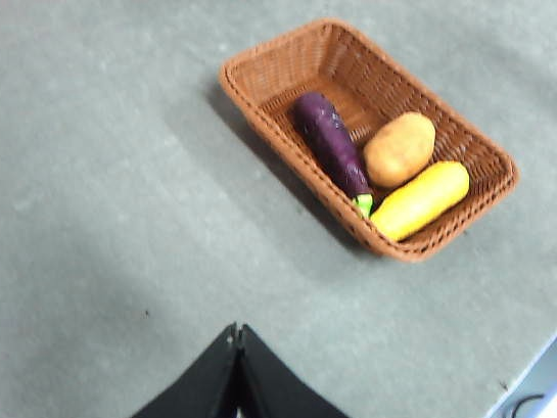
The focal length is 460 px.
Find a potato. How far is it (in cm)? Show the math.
Position in the image: (399, 150)
Endpoints: (367, 171), (433, 127)
Size in pixels = √((433 − 367)² + (171 − 127)²) = 79 px
Physical size ≈ 8.2 cm
Depth = focal length × physical size / size in pixels = 460 × 8.2 / 79 = 47.7 cm
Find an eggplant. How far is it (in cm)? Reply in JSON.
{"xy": [317, 122], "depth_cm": 50.0}
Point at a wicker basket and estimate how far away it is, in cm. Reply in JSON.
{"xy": [326, 56], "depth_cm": 58.2}
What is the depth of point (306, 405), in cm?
8.6
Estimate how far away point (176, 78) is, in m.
0.58
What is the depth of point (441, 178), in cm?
45.7
